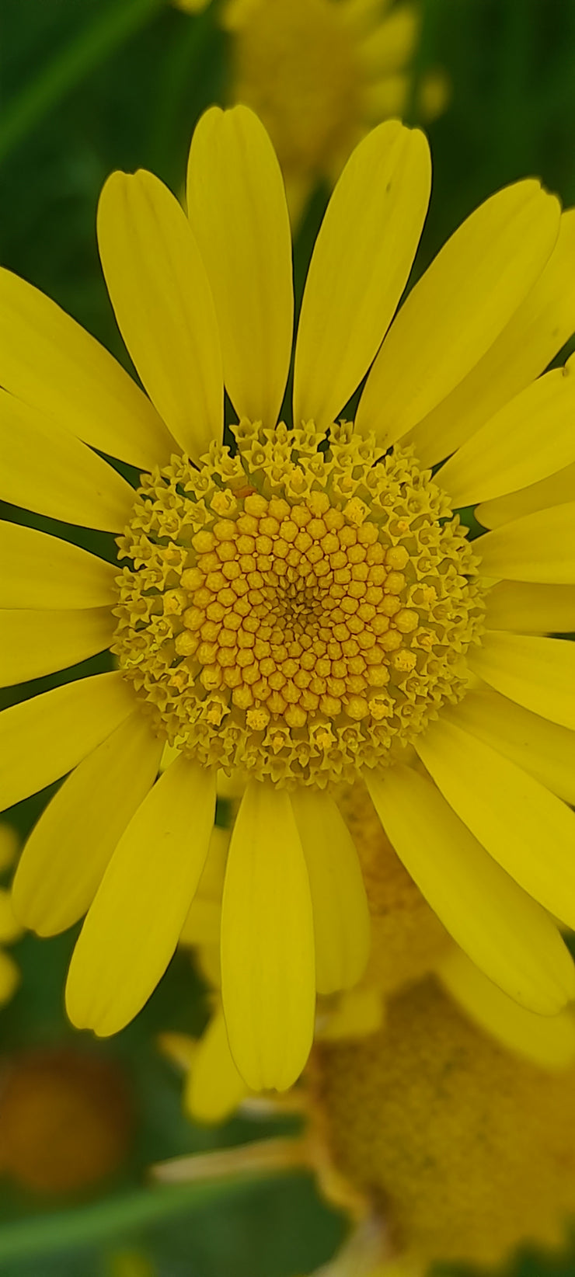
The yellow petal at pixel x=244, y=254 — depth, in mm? 83 millimetres.
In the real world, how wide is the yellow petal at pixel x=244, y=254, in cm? 0.4 centimetres.
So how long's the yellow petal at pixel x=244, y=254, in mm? 13 millimetres.
